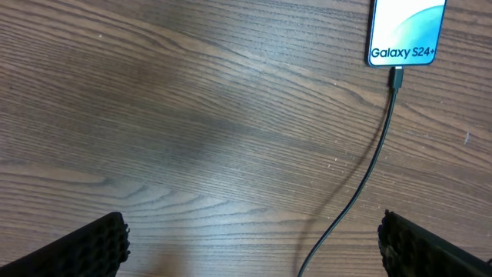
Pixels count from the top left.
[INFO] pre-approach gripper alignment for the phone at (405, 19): right by 15.7 centimeters and up by 7.1 centimeters
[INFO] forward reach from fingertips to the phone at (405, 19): 20.1 centimeters
